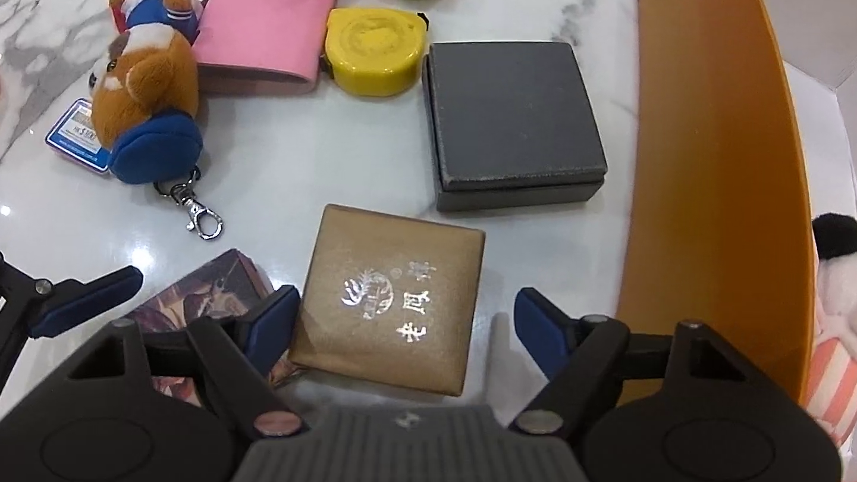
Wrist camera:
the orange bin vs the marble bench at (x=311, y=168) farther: the marble bench
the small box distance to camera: 5 inches
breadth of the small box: 2 inches
